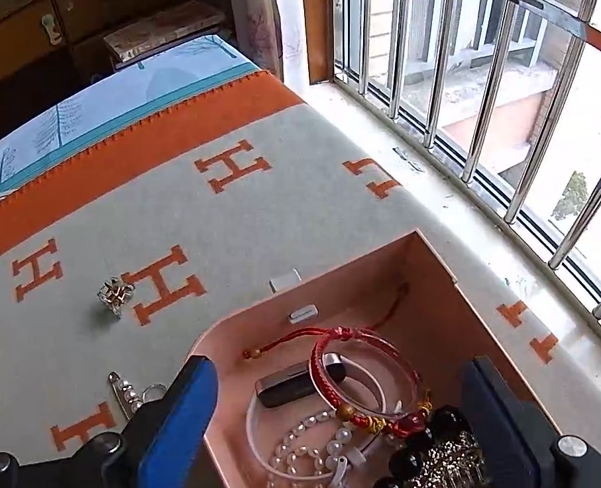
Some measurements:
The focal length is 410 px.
The silver charm near (x=115, y=296) sits 23.1 cm from the camera.
Between the pink tray near (x=337, y=283) and the orange-and-cream blanket near (x=6, y=340), the one lying at greater depth is the orange-and-cream blanket.
Of the pearl pin near (x=132, y=396) and the point at (x=544, y=463), the one farther from the camera is the pearl pin near (x=132, y=396).
Ranking the point at (x=338, y=325) and the point at (x=196, y=353) by depth, the farther comes out as the point at (x=338, y=325).
From the viewpoint, the point at (x=58, y=30) is farther than the point at (x=162, y=89) by approximately 39.8 cm.
Measured from the camera, the point at (x=303, y=262) is 24.8 cm away.
The photo places the point at (x=560, y=263) at a depth of 58.3 cm.
